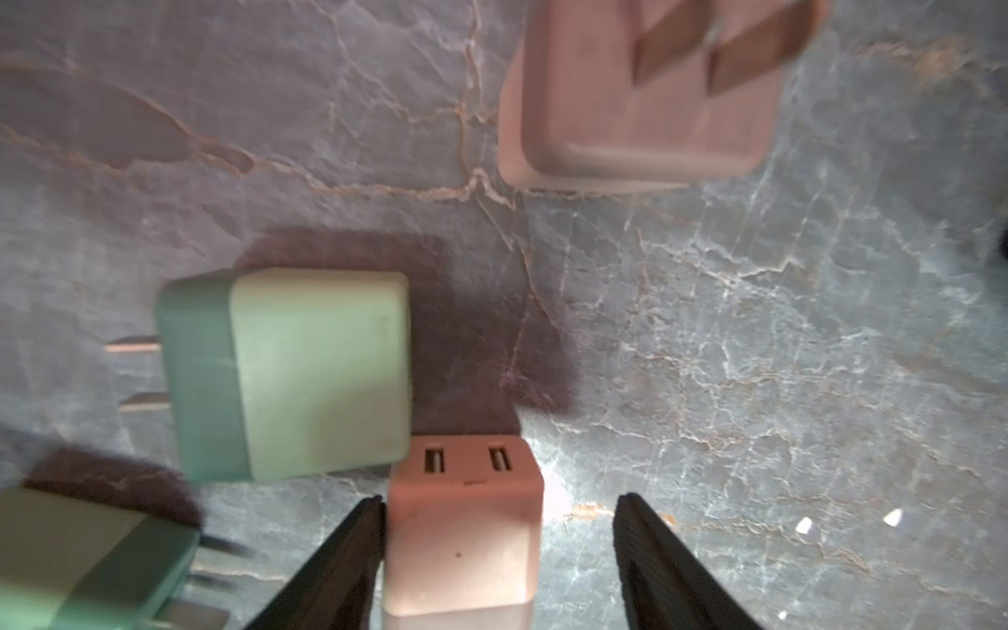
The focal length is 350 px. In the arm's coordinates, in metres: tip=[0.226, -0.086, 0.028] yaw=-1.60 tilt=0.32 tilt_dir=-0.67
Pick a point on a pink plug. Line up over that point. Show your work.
Pink plug: pixel (462, 534)
Spot straight below the gripper: (500, 511)
Offset right in the picture ≈ -0.011 m
Offset up in the picture ≈ 0.002 m
Picture right, in the arm's axes = (cos(yaw), sin(yaw)) = (cos(-1.60), sin(-1.60)) = (-0.029, -1.000)
Picture up, in the arm's axes = (-sin(yaw), cos(yaw)) = (1.000, -0.029)
Move = offset right × picture right + offset up × picture up = -0.011 × (-0.029, -1.000) + 0.002 × (1.000, -0.029) = (0.002, 0.011) m
New position = tip + move = (0.226, -0.086) + (0.002, 0.011) = (0.228, -0.075) m
Distance to move = √(0.002² + 0.011²) = 0.011 m
Lined up before moving (within 0.02 m)? 0.011 < 0.02, so yes
